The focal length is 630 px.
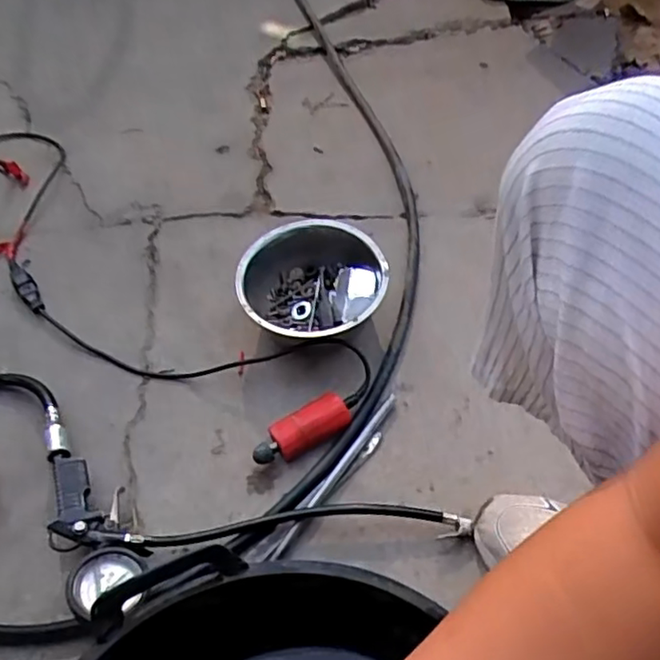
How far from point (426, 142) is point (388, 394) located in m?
0.567

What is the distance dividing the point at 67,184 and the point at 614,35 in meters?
1.122

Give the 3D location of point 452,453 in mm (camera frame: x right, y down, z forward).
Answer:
(138, 139, 710)

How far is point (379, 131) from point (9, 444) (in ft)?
2.313

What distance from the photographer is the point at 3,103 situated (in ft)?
3.700

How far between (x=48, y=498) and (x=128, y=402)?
0.449 ft

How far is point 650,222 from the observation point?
302 mm

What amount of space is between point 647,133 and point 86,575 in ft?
1.904

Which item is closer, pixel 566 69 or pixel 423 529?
pixel 423 529

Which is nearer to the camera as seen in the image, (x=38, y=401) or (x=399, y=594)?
(x=399, y=594)

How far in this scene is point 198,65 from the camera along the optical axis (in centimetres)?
120.5

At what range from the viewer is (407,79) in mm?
1177

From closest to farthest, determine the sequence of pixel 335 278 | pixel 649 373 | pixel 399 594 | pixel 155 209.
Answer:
pixel 649 373 → pixel 399 594 → pixel 335 278 → pixel 155 209

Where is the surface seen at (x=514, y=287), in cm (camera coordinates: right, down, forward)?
(11.1, -2.6, 37.9)

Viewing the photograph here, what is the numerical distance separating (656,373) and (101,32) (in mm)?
1183

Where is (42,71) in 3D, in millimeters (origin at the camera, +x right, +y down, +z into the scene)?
(-536, -482, 1177)

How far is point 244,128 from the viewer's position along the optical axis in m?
1.037

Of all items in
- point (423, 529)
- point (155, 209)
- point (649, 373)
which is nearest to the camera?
point (649, 373)

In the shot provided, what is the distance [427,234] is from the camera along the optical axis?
89.2 centimetres

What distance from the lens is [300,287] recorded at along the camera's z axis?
0.834m

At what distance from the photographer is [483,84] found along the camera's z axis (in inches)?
47.54

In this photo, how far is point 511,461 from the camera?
27.23 inches
